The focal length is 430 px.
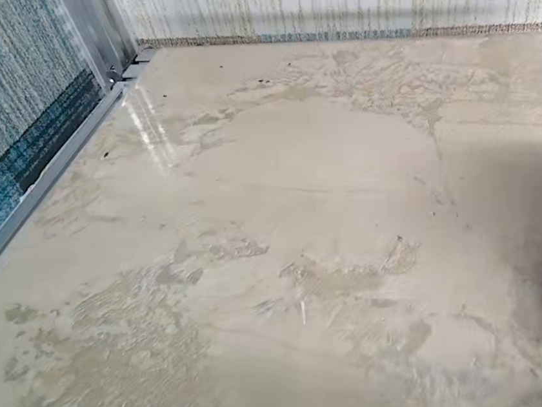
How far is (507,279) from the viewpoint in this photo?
0.640 ft

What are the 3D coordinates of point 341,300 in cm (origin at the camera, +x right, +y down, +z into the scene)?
(3.6, 4.4, 21.2)

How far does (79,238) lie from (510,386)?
0.24 metres

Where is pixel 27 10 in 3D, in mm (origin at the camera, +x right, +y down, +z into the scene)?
(-196, -152, 411)

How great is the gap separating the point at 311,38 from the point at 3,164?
277 mm

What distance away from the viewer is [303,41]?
1.382 ft

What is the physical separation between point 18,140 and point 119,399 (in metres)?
0.27

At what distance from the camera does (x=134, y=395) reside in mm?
207

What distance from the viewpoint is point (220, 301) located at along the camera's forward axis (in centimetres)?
22.9

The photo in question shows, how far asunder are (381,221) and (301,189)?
0.182ft

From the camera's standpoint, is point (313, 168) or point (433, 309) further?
point (313, 168)

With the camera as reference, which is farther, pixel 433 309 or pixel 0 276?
pixel 0 276

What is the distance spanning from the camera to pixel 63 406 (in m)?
0.21

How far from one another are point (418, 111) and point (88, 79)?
34.1 centimetres

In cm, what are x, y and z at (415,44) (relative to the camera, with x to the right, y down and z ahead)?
(12.8, -13.0, 36.0)

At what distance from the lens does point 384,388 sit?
0.18 metres

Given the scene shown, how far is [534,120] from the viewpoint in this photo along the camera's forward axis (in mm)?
264

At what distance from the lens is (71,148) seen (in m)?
0.40

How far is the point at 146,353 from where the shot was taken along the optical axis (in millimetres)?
220

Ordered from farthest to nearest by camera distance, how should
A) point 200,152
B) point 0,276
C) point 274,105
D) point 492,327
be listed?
1. point 274,105
2. point 200,152
3. point 0,276
4. point 492,327

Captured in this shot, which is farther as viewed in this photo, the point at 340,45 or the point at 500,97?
the point at 340,45

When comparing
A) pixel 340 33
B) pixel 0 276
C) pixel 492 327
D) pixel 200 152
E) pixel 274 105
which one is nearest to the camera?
pixel 492 327

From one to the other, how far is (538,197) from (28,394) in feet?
0.88
